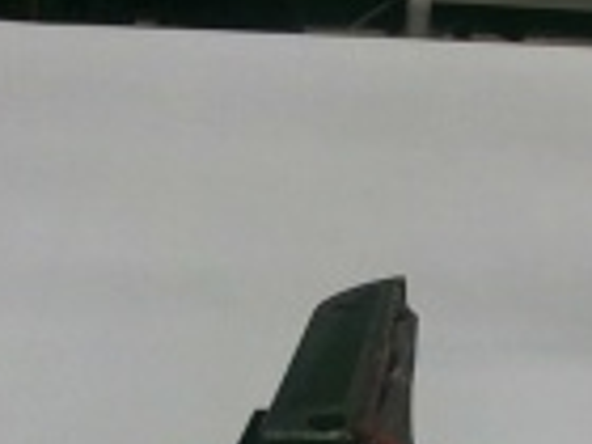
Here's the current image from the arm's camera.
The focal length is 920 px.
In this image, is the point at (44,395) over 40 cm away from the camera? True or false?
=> false
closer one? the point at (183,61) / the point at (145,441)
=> Of the point at (183,61) and the point at (145,441), nearest the camera position is the point at (145,441).
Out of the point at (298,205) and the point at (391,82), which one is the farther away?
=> Of the point at (298,205) and the point at (391,82), the one farther from the camera is the point at (391,82).
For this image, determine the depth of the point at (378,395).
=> The point at (378,395) lies at roughly 8.2 cm from the camera.
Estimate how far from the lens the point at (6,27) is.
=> From the lens, the point at (6,27) is about 38.5 cm away.
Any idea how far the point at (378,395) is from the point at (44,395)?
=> Between the point at (378,395) and the point at (44,395), the distance is 13.4 cm.
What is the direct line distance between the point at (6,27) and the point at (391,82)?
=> The 3D distance between the point at (6,27) and the point at (391,82) comes to 14.9 cm.
